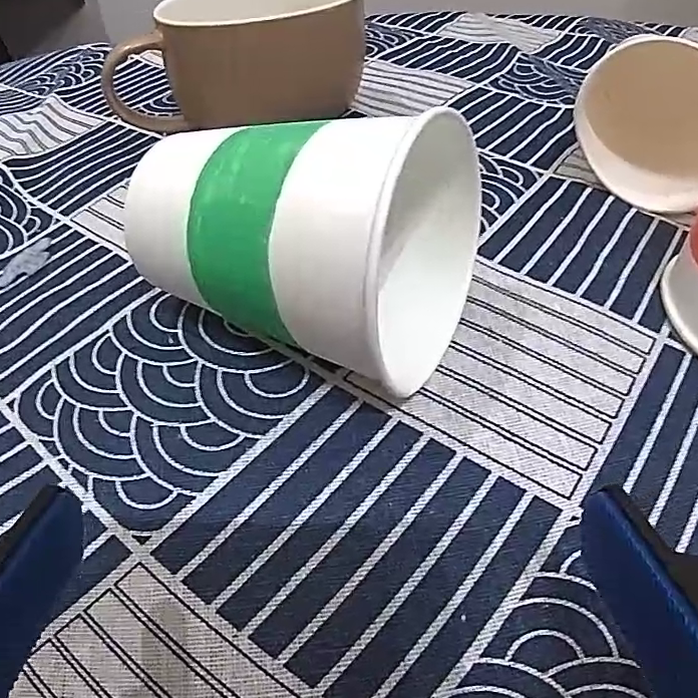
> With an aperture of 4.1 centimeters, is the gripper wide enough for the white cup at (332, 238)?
No
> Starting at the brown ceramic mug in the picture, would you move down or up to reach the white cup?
Down
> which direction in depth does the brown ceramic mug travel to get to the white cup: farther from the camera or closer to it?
Closer
